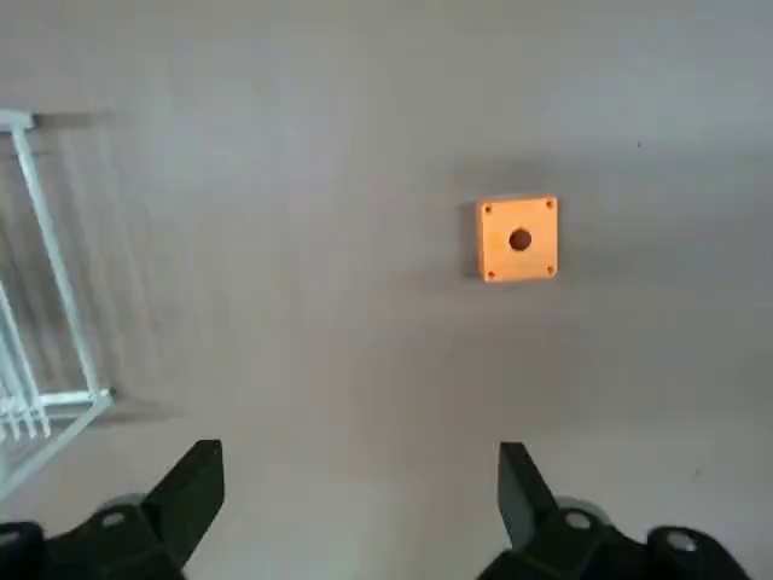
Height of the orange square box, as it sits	2.8 cm
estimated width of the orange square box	7.6 cm
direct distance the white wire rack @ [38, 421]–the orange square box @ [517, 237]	55.7 cm
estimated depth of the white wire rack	51.8 cm
